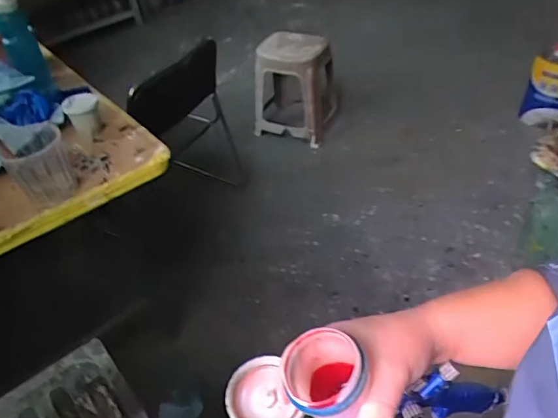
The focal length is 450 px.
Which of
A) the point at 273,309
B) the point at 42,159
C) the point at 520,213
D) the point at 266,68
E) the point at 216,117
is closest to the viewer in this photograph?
the point at 42,159

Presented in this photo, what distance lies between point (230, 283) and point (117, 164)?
978mm

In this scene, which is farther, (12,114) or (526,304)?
(12,114)

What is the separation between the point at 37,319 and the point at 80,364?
4.792ft

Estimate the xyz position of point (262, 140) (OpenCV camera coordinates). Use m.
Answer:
(-0.083, -0.356, 2.341)

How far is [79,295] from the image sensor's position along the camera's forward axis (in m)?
1.918

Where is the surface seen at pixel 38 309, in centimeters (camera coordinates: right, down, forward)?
(-101.7, 42.4, 190.5)

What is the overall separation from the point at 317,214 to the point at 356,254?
0.256 metres

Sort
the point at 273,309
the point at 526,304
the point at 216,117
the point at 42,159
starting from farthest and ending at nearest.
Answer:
1. the point at 216,117
2. the point at 273,309
3. the point at 42,159
4. the point at 526,304

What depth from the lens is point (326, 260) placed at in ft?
5.717

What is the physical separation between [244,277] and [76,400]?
1.106m

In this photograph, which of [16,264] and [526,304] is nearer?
[526,304]

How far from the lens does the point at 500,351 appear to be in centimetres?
37.4

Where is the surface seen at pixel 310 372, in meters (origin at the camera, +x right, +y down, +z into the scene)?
(0.026, 0.134, 0.371)

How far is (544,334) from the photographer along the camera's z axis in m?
0.287

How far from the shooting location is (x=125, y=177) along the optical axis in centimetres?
86.6

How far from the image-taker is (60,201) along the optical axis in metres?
0.822

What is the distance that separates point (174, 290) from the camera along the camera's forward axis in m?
1.844

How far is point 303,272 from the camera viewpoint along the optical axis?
5.552 ft

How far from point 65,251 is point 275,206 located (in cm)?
87.0

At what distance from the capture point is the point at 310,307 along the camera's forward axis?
158.0 centimetres

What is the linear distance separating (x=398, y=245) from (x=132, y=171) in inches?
46.10

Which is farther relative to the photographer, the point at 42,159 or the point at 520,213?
the point at 520,213
